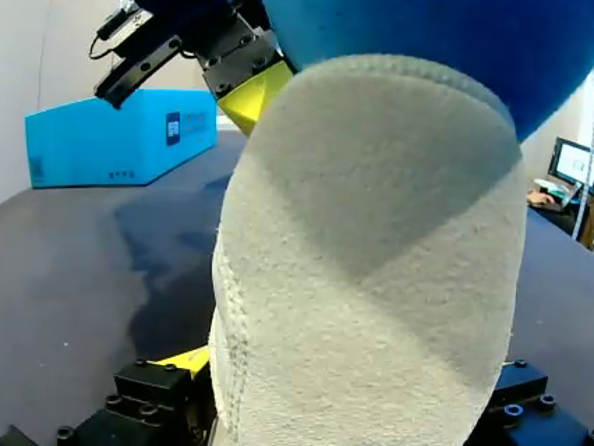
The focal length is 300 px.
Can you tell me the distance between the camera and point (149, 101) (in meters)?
0.363

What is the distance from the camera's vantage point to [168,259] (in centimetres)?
21.9

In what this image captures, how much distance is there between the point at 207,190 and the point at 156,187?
8.1cm

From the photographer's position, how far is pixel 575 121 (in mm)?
1641

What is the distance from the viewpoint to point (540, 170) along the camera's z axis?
1919mm

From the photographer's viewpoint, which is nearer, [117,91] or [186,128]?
[117,91]

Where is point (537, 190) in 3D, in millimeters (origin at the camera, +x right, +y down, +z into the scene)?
(2026, -311, 1888)

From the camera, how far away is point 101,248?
22.5 centimetres

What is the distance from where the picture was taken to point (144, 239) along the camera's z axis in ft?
0.816

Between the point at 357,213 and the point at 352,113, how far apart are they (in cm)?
1.6

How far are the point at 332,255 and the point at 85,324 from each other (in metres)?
0.179

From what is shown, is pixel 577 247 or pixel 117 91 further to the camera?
pixel 577 247

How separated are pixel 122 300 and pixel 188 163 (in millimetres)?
403

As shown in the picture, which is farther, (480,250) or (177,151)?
(177,151)

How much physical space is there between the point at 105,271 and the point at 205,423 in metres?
0.175

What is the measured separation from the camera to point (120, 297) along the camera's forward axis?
0.170m

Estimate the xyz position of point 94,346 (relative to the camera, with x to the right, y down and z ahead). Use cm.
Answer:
(-11.8, 6.7, 12.7)

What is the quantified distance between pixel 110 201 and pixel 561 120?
3005 mm

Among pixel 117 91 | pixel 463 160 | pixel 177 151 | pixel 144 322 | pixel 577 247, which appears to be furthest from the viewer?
pixel 177 151

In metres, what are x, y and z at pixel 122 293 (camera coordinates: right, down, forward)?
(-0.122, 0.046, 0.174)

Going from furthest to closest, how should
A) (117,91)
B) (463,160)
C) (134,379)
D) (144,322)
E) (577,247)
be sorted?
(577,247) > (144,322) > (117,91) > (134,379) > (463,160)

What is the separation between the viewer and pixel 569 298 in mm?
172

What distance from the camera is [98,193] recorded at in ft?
1.198
